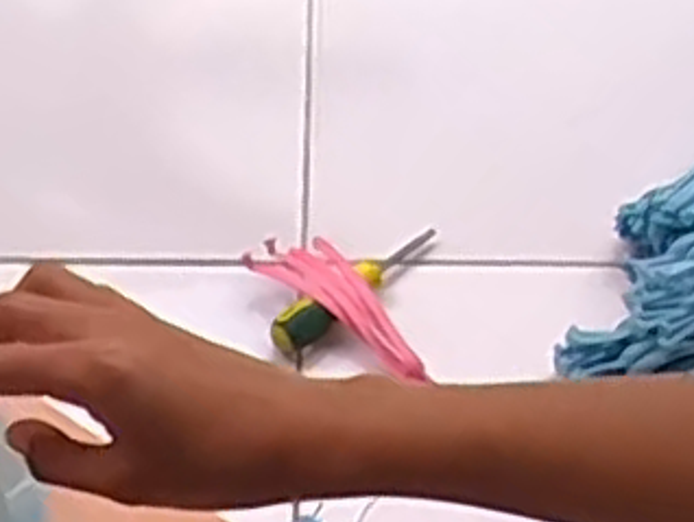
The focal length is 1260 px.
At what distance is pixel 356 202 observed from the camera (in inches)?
55.03

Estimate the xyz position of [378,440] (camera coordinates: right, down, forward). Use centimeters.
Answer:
(1.0, 5.6, 39.3)

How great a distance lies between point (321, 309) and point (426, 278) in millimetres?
85

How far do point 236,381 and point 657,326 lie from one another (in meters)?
0.473

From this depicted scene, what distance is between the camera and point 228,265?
903 millimetres

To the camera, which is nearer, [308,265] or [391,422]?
[391,422]

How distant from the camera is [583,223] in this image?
1305mm

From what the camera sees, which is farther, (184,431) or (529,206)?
(529,206)

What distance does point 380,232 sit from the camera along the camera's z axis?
1410 mm

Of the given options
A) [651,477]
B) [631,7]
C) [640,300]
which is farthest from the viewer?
[631,7]

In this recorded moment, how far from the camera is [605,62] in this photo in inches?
45.65

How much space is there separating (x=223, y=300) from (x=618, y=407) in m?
0.565

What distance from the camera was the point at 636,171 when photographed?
1.229 metres

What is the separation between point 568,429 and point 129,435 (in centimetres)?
13.7

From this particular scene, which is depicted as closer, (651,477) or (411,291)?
(651,477)

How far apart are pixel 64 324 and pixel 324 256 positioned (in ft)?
1.612

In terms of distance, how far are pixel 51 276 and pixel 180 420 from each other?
7.3 centimetres

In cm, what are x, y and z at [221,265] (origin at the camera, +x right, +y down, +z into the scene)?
(-8.9, 0.3, 90.6)

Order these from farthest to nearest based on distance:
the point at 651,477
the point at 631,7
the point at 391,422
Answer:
the point at 631,7 → the point at 391,422 → the point at 651,477

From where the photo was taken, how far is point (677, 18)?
111.4cm

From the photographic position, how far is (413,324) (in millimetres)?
876

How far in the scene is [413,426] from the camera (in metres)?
0.391

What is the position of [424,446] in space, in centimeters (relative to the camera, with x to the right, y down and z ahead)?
(2.4, 5.7, 38.6)
